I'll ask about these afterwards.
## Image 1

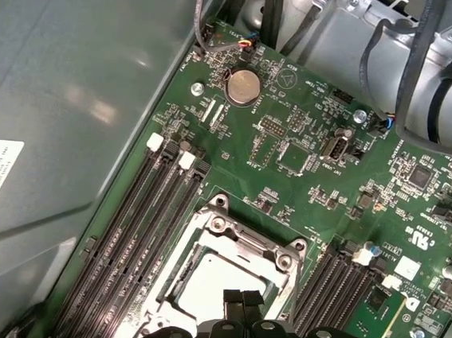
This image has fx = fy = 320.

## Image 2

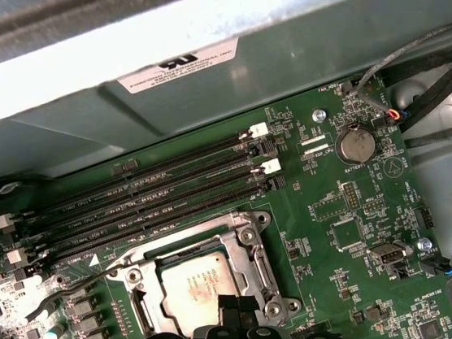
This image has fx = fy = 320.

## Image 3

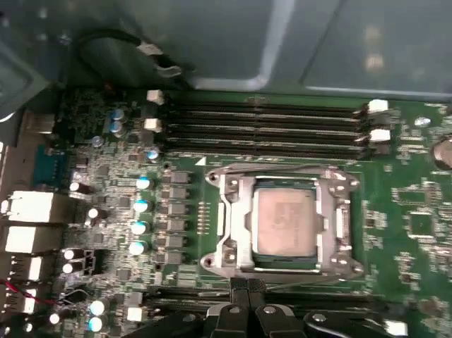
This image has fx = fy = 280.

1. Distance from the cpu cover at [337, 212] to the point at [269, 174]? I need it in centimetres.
approximately 5.0cm
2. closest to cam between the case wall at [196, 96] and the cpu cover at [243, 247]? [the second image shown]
the case wall
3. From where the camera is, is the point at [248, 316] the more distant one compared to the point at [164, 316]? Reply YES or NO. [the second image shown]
NO
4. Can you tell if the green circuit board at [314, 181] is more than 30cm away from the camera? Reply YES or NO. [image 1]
NO
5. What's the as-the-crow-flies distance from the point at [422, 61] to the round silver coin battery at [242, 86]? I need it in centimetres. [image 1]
approximately 9.1cm
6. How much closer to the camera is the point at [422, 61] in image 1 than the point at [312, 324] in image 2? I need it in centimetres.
6.0cm
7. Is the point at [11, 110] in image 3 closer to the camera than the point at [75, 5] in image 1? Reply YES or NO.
NO
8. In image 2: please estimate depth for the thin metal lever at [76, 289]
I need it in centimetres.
approximately 18.2cm
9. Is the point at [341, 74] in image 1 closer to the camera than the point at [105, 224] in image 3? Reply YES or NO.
NO
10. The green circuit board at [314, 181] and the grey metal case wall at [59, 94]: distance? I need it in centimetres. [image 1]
approximately 14.9cm
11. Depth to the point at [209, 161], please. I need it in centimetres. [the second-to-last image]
approximately 18.8cm
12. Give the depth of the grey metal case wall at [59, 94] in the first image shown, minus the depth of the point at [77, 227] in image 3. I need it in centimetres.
-8.7cm
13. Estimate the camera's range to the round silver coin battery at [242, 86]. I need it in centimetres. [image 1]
approximately 18.7cm
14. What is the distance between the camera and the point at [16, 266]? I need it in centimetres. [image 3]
approximately 16.1cm
